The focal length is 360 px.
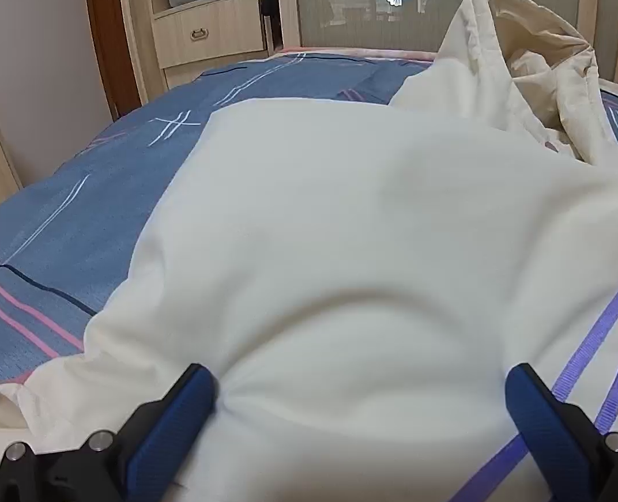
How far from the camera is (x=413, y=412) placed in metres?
0.094

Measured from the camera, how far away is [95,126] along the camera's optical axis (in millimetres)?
1874

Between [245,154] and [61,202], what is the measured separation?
0.271 meters

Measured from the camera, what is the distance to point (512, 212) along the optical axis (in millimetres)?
125

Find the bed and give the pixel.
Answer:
(40, 223)

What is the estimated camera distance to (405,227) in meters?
0.124

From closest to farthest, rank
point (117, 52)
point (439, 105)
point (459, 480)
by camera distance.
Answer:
1. point (459, 480)
2. point (439, 105)
3. point (117, 52)

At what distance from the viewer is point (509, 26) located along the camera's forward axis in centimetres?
33.0

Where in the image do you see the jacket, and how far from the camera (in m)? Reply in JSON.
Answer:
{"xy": [357, 245], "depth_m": 0.122}

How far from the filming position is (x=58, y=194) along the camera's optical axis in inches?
12.89

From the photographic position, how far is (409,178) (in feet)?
0.442

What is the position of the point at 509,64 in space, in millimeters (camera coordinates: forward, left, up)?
(353, -244, 242)

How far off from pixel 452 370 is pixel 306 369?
0.046 meters

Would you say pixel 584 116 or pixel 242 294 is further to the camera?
pixel 584 116

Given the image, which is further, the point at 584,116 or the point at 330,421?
the point at 584,116

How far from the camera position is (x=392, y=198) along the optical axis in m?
0.131

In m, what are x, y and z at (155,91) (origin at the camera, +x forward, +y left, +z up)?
(1.180, 0.603, 0.606)

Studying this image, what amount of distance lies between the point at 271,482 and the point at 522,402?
76mm

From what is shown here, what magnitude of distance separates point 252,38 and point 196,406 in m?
1.154
